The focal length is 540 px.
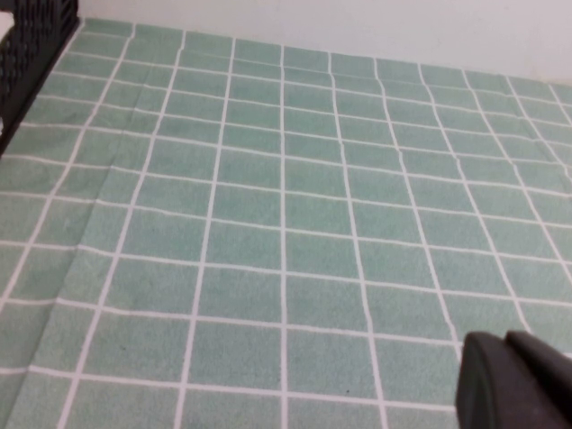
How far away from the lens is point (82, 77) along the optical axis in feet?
1.491

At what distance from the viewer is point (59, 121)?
40.2 cm

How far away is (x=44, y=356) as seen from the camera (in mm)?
256

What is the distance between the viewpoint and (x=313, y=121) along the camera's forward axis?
47.0 cm

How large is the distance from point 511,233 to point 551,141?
0.168 m

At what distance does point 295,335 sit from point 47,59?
31.8 cm

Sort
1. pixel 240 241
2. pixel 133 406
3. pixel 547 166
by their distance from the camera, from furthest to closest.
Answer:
1. pixel 547 166
2. pixel 240 241
3. pixel 133 406

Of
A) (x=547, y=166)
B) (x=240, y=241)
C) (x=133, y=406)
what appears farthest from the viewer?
(x=547, y=166)

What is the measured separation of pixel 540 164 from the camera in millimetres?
478

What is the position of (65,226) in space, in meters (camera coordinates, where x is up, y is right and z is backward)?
(-0.007, -0.130, -0.321)

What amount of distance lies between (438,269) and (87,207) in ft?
0.740

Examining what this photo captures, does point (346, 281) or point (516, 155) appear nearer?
point (346, 281)

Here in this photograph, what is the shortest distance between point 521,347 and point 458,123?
438mm

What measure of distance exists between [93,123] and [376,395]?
28.1 centimetres

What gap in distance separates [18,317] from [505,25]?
54.1 centimetres

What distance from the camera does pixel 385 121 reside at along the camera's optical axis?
1.613 feet

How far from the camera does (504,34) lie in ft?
1.931

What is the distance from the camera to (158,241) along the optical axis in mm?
327

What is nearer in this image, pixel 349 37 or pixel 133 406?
pixel 133 406

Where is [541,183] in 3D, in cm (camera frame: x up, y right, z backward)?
(2.6, 21.1, -45.6)

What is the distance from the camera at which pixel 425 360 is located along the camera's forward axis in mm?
298

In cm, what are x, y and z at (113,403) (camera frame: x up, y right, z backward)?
(-8.5, -7.8, -24.5)

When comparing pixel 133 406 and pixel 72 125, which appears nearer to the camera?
pixel 133 406
